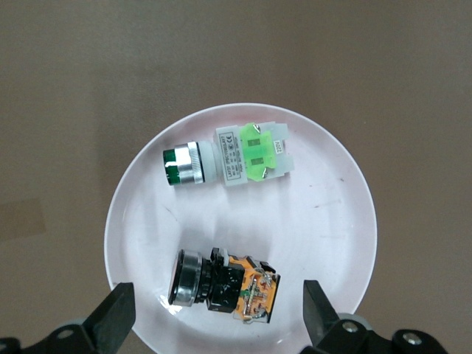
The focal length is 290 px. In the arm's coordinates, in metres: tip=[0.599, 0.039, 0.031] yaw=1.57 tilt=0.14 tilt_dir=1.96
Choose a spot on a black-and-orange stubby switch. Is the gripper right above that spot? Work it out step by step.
Black-and-orange stubby switch: pixel (225, 286)
Spot straight below the gripper: (218, 280)
Error right in the picture ≈ 0.004 m
Error up in the picture ≈ -0.005 m
Picture right, in the arm's axes = (cos(yaw), sin(yaw)) = (cos(1.57), sin(1.57)) = (0.001, 1.000)
Picture up, in the arm's axes = (-sin(yaw), cos(yaw)) = (-1.000, 0.001)
Move = error right × picture right + error up × picture up = 0.004 × (0.001, 1.000) + (-0.005) × (-1.000, 0.001) = (0.005, 0.004) m
Goal = tip + move = (0.599, 0.039) + (0.005, 0.004) = (0.604, 0.043) m
Length of the move = √(0.005² + 0.004²) = 0.006 m
Lined up (within 0.02 m)? 0.006 < 0.02, so yes
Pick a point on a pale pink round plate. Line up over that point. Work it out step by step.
Pale pink round plate: pixel (346, 192)
Spot straight below the gripper: (218, 280)
Error right in the picture ≈ 0.098 m
Error up in the picture ≈ 0.050 m
Picture right, in the arm's axes = (cos(yaw), sin(yaw)) = (cos(1.57), sin(1.57)) = (0.001, 1.000)
Picture up, in the arm's axes = (-sin(yaw), cos(yaw)) = (-1.000, 0.001)
Move = error right × picture right + error up × picture up = 0.098 × (0.001, 1.000) + 0.050 × (-1.000, 0.001) = (-0.050, 0.098) m
Goal = tip + move = (0.599, 0.039) + (-0.050, 0.098) = (0.549, 0.137) m
Length of the move = √((-0.050)² + 0.098²) = 0.110 m
Lined up to begin with (within 0.02 m)? 0.110 ≥ 0.02, so no
